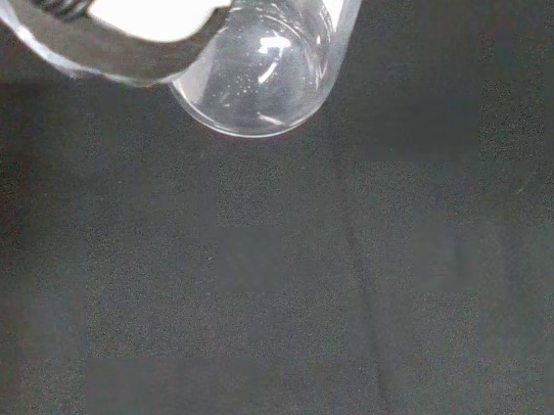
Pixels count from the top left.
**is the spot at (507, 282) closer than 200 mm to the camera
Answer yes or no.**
No

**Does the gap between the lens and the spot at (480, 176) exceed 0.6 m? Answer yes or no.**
No

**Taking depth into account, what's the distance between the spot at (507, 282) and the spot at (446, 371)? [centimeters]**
The distance from the spot at (507, 282) to the spot at (446, 371) is 7.3 cm.

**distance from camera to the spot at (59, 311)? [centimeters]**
The camera sees the spot at (59, 311) at a depth of 35.1 cm.

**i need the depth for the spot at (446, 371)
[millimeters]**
The spot at (446, 371) sits 362 mm from the camera.

